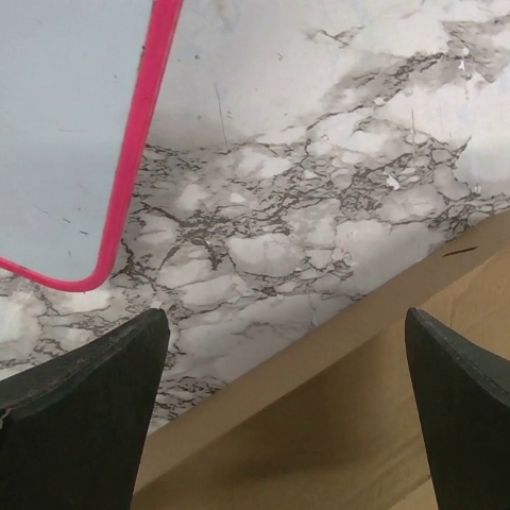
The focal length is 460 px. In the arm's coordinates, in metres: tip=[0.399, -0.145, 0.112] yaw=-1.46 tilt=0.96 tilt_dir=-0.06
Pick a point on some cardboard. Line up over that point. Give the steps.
Cardboard: at (301, 440)
Going straight down, the gripper lands at: (249, 309)
Error right in the picture ~ 0.005 m
Error up in the picture ~ -0.038 m
Picture right, in the arm's axes = (cos(yaw), sin(yaw)) = (cos(-1.46), sin(-1.46)) = (0.111, -0.994)
Picture up, in the arm's axes = (-sin(yaw), cos(yaw)) = (0.994, 0.111)
Move = error right * picture right + error up * picture up = 0.005 * (0.111, -0.994) + (-0.038) * (0.994, 0.111) = (-0.037, -0.009) m
Goal = tip + move = (0.399, -0.145) + (-0.037, -0.009) = (0.362, -0.154) m
Distance to move = sqrt((-0.037)**2 + (-0.009)**2) = 0.038 m
Lined up before the move (within 0.02 m)? 0.038 >= 0.02, so no
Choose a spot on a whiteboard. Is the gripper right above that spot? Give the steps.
Whiteboard: at (6, 87)
Going straight down, the gripper lands at: (249, 309)
Error right in the picture ~ -0.083 m
Error up in the picture ~ 0.069 m
Picture right, in the arm's axes = (cos(yaw), sin(yaw)) = (cos(-1.46), sin(-1.46)) = (0.111, -0.994)
Picture up, in the arm's axes = (-sin(yaw), cos(yaw)) = (0.994, 0.111)
Move = error right * picture right + error up * picture up = -0.083 * (0.111, -0.994) + 0.069 * (0.994, 0.111) = (0.059, 0.090) m
Goal = tip + move = (0.399, -0.145) + (0.059, 0.090) = (0.458, -0.055) m
Distance to move = sqrt(0.059**2 + 0.090**2) = 0.108 m
Lined up (within 0.02 m)? 0.108 >= 0.02, so no
